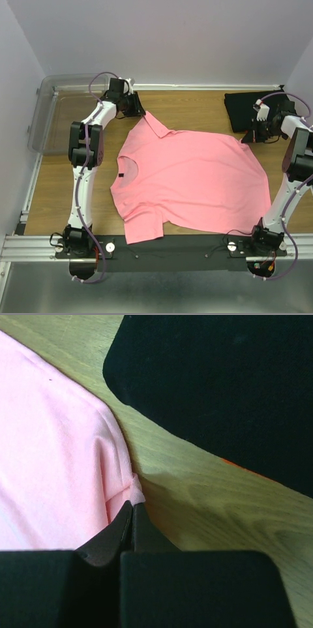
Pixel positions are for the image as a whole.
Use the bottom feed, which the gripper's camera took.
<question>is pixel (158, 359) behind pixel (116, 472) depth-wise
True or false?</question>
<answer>False</answer>
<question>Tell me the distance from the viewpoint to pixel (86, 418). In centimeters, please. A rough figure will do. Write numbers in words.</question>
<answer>Seventeen centimetres</answer>
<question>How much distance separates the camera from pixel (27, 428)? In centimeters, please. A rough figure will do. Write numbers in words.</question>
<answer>Twenty centimetres</answer>
